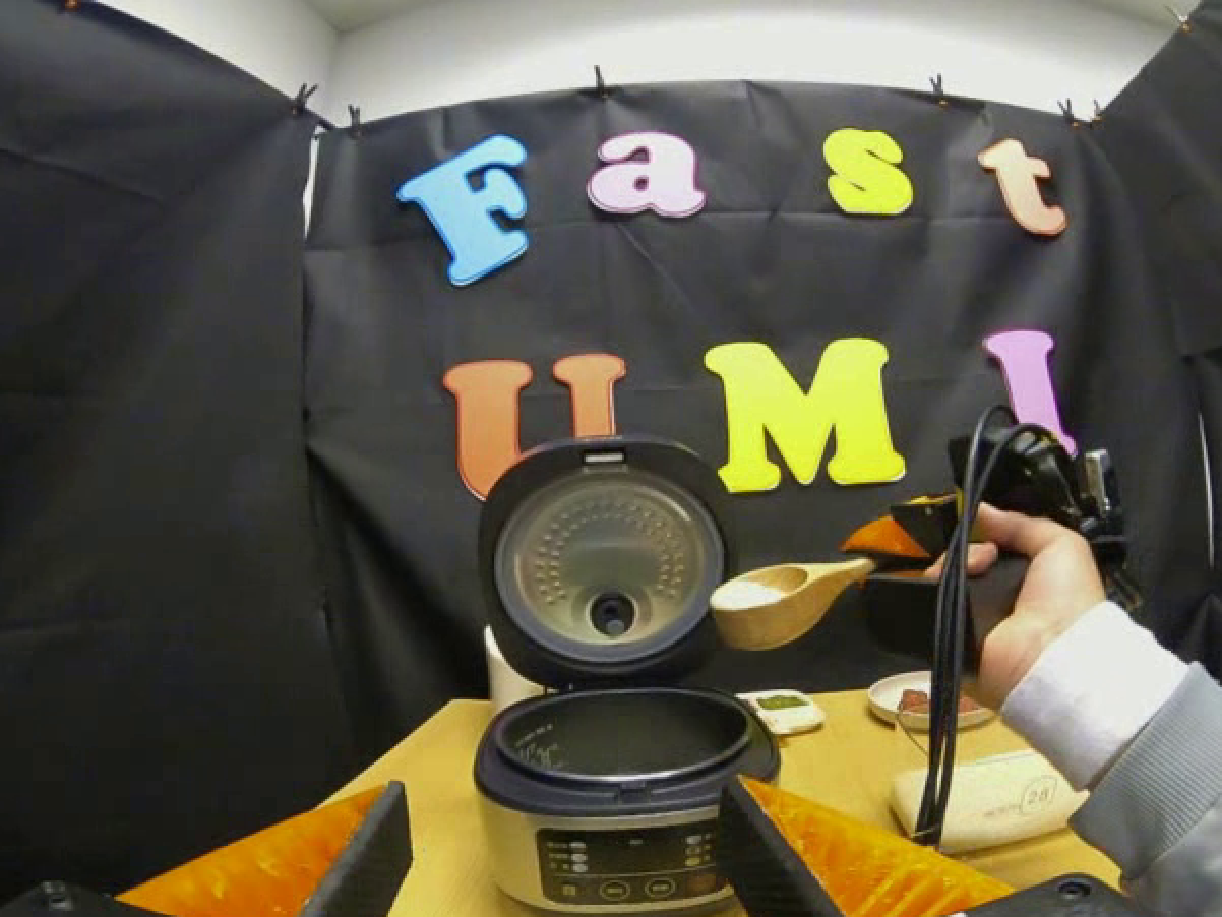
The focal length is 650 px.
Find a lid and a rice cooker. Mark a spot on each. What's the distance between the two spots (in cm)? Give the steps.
Lid: at (598, 521), depth ≈ 57.4 cm
Rice cooker: at (608, 755), depth ≈ 55.4 cm
Difference in the image plane ≈ 24.3 cm
Depth difference = 57.4 - 55.4 = 2.0 cm
Straight-line distance = √(difference in the image plane² + depth difference²) = √(24.3² + 2.0²) = 24.4 cm
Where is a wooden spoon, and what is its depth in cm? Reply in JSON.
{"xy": [771, 602], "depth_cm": 42.6}
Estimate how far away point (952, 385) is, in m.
1.128
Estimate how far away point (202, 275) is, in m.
0.952
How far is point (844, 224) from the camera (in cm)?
117.1
